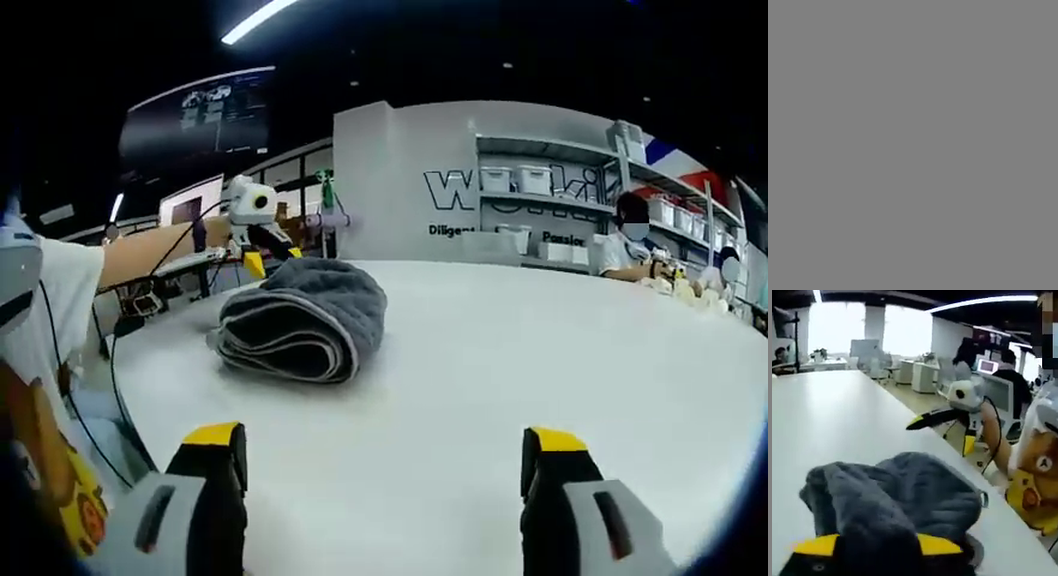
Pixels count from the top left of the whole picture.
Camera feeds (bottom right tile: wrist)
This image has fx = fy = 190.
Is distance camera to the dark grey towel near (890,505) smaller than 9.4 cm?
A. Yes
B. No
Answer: B.
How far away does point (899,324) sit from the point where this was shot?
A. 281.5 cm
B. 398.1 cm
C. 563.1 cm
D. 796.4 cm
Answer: C.
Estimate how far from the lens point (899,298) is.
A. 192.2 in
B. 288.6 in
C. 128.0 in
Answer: A.
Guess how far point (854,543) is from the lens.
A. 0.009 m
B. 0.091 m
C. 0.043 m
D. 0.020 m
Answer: B.
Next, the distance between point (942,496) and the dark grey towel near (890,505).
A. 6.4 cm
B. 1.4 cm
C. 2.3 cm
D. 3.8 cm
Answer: A.
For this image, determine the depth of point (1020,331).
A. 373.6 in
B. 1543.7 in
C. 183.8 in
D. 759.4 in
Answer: C.
